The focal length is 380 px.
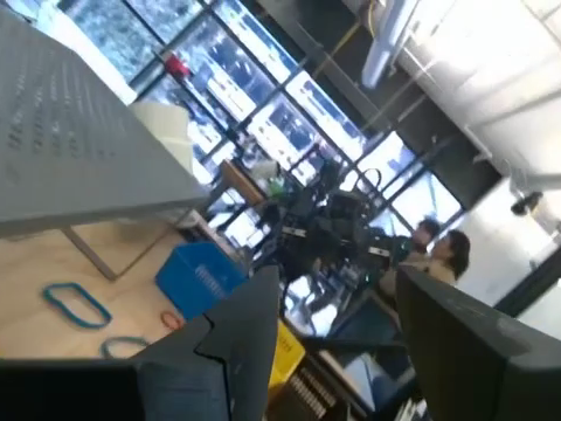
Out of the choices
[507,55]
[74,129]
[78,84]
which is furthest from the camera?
[507,55]

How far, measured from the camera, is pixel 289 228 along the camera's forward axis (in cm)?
60.6

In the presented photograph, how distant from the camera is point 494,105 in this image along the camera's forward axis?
346.2 cm

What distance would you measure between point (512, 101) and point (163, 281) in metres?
3.651

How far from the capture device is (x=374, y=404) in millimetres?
777

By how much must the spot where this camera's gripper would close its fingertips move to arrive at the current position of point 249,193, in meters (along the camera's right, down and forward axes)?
(-0.188, -0.115, 2.049)

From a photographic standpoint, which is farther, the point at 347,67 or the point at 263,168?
the point at 347,67

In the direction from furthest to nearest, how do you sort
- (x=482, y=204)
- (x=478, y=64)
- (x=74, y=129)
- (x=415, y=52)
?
1. (x=482, y=204)
2. (x=415, y=52)
3. (x=478, y=64)
4. (x=74, y=129)

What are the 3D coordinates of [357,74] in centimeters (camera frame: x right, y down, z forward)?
(83.8, -148.2, 407.9)

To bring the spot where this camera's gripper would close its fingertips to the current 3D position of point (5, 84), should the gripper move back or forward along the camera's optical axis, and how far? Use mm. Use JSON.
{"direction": "forward", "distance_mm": 139}

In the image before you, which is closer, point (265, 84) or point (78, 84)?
point (78, 84)

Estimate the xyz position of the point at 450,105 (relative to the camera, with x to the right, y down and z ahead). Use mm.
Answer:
(1844, -1134, 3975)

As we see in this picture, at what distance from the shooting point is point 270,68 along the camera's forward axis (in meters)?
4.115

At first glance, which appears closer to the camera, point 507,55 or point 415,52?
point 507,55

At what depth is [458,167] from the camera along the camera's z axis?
4106 mm

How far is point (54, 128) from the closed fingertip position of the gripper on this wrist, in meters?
0.231

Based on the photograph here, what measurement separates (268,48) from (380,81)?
4.147 ft

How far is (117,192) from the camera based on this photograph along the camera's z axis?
0.256m

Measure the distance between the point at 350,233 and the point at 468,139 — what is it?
4.097m

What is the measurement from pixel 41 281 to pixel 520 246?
4644mm

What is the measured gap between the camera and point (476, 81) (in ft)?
11.063

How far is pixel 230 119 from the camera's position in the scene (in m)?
4.231

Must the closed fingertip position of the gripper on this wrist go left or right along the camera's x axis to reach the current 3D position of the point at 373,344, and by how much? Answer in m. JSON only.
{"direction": "right", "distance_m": 0.164}

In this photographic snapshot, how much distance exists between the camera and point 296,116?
4.171 metres

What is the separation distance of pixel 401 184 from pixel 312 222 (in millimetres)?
3790

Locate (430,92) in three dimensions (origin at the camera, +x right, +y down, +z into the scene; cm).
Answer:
(163.9, -128.1, 401.7)

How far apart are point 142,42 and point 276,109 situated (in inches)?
60.86
